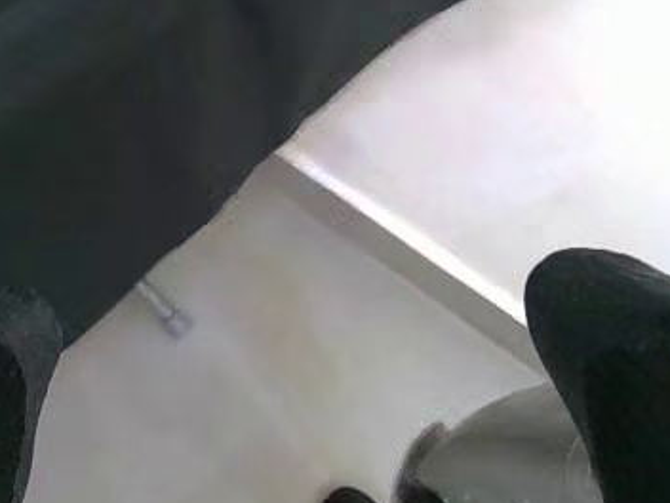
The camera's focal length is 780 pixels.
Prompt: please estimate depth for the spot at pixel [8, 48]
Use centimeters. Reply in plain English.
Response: Roughly 16.9 centimetres from the viewpoint.

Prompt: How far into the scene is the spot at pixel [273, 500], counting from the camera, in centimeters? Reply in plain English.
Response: Roughly 85.6 centimetres.

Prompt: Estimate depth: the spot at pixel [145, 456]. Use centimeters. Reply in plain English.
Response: Estimated at 83.8 centimetres.

